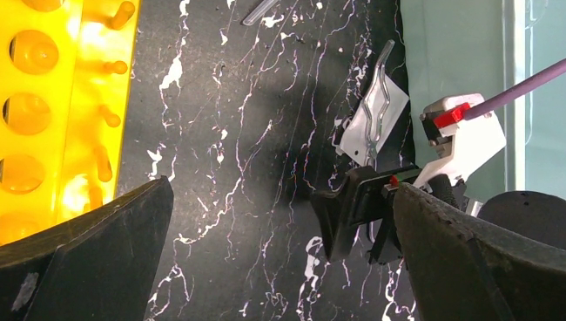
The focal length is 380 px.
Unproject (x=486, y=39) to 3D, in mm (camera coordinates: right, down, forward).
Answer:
(167, -99, 302)

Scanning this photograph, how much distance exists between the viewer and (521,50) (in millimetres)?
281

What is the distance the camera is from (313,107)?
37.6cm

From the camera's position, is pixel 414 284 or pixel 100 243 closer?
pixel 100 243

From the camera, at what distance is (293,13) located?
13.56 inches

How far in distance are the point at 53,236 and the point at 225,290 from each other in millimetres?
307

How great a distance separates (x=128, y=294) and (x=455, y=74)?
33.5 cm

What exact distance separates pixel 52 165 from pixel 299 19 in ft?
0.80

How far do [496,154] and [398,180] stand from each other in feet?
0.38

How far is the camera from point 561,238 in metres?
0.19

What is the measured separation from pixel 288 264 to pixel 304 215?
5.5cm

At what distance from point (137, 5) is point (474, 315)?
0.28 meters

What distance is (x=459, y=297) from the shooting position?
9.5cm

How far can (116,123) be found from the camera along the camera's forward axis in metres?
0.28

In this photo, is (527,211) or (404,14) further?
(404,14)

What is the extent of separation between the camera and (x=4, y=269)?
0.07 m

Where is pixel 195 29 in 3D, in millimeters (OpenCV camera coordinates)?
(-72, -109, 307)

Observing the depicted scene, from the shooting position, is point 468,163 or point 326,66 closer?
point 468,163

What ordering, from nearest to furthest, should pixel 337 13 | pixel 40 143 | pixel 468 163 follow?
pixel 40 143 < pixel 468 163 < pixel 337 13

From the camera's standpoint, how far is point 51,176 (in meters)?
0.20

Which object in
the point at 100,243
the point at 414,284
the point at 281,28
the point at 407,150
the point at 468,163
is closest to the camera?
the point at 100,243

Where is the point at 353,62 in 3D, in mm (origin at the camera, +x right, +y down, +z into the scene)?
(73, -102, 387)

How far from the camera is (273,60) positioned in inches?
13.63
